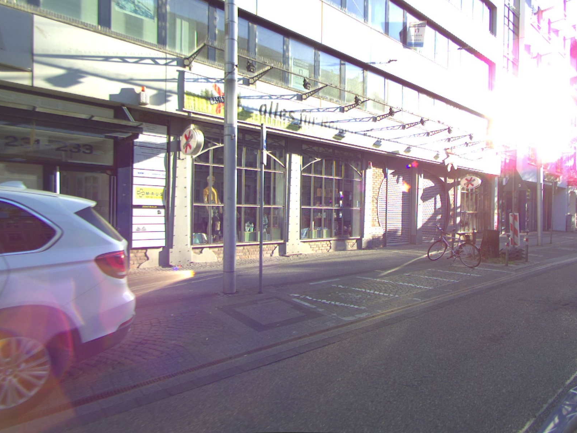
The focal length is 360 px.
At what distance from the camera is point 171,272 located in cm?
812

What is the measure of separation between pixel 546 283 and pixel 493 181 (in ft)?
48.6

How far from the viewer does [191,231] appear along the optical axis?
30.9 feet

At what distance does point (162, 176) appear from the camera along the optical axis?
890 cm

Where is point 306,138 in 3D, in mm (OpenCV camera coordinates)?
(575, -2442, 11582)

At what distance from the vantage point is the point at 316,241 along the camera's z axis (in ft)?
40.2

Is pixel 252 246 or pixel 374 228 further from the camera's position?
pixel 374 228

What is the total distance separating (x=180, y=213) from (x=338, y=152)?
7631 mm

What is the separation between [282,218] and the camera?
11.6 metres

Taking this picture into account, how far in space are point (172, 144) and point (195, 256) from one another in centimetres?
284

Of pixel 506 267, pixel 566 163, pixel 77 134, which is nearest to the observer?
pixel 77 134

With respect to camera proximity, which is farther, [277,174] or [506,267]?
[277,174]

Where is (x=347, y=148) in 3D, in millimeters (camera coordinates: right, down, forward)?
(2158, -2415, 13082)

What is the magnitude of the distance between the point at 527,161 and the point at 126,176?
25070 mm

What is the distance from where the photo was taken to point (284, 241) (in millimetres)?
11397

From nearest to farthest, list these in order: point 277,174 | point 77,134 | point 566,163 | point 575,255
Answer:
1. point 77,134
2. point 277,174
3. point 575,255
4. point 566,163

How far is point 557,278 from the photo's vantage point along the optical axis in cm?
838

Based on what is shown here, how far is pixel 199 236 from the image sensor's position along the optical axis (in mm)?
9691

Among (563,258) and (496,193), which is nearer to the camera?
(563,258)

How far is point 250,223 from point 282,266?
2.19m

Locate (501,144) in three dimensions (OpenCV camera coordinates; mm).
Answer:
(12328, -4019, 20466)

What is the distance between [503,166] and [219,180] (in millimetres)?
17351

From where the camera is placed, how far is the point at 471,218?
63.9 feet
